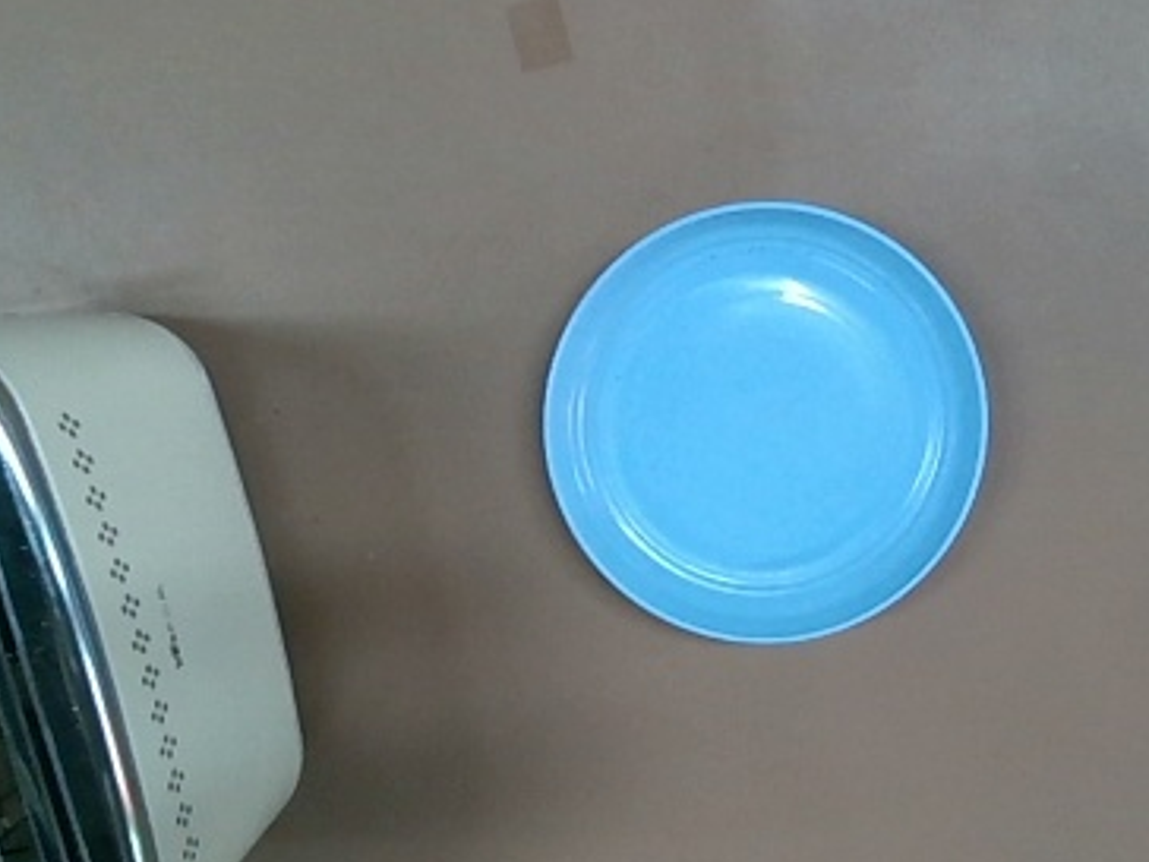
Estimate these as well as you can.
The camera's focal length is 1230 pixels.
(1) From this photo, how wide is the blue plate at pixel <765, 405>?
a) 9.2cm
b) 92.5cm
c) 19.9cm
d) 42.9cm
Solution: c
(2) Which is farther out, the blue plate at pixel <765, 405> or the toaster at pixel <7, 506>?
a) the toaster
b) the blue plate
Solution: b
